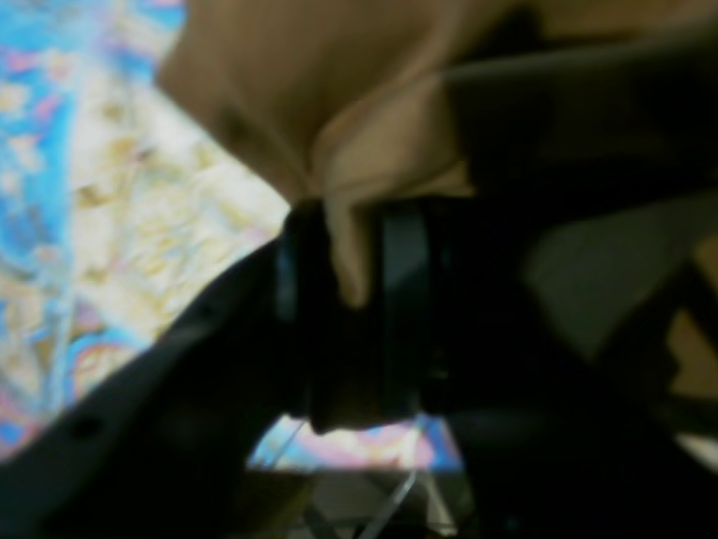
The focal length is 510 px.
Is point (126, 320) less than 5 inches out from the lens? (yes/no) no
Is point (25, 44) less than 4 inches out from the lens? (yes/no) no
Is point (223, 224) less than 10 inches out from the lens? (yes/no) yes
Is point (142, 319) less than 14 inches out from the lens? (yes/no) yes
